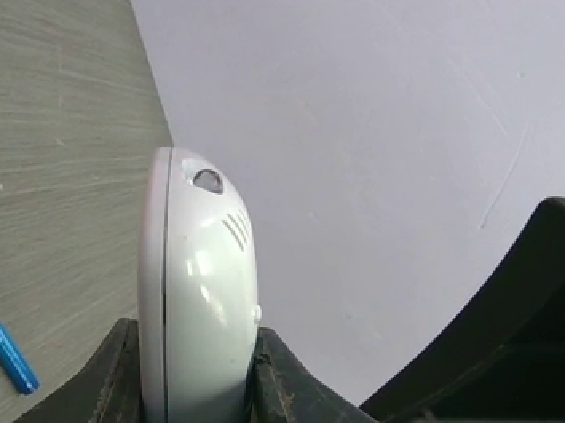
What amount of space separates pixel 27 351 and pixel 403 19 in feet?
1.807

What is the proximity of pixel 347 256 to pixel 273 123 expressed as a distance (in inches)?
6.90

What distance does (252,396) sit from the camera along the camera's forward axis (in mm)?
115

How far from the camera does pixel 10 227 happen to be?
0.346 meters

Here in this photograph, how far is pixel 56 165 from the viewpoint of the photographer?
1.388 ft

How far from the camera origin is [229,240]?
0.101 meters

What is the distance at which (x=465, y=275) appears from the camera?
730 mm

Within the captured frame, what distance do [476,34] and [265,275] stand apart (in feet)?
1.149

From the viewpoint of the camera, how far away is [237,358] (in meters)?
0.101

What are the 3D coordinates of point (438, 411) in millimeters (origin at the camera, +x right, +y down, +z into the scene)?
(38, 49, 156)

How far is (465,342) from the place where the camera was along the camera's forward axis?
0.160m

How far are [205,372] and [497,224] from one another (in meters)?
0.673

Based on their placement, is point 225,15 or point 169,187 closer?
point 169,187

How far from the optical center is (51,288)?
14.59 inches

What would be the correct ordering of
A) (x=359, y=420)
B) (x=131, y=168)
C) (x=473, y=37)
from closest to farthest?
(x=359, y=420) → (x=131, y=168) → (x=473, y=37)

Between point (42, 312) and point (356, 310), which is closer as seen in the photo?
point (42, 312)

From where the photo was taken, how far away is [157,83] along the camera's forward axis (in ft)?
2.439

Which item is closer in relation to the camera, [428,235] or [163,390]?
[163,390]

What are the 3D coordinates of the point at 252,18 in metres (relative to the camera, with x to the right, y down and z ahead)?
(-0.035, -0.218, 0.729)

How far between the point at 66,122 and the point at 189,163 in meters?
0.382

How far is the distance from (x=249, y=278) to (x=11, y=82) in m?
0.352

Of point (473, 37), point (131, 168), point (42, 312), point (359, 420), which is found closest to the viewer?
point (359, 420)

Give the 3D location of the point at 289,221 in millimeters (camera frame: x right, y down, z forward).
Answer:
(7, 12, 744)
